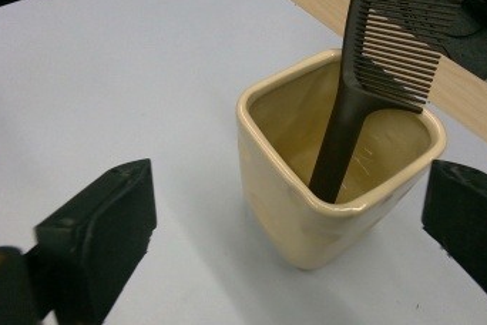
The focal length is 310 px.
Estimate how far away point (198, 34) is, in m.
0.35
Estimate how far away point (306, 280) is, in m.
0.21
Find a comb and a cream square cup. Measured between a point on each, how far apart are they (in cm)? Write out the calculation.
Comb: at (400, 14), depth: about 15.0 cm
Cream square cup: at (312, 228), depth: about 13.9 cm
Offset in the image plane: about 11.1 cm
Depth offset = 15.0 - 13.9 = 1.1 cm
Straight-line distance = sqrt(offset in the image plane^2 + depth offset^2) = sqrt(11.1^2 + 1.1^2) = 11.2 cm
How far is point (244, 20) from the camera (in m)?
0.36
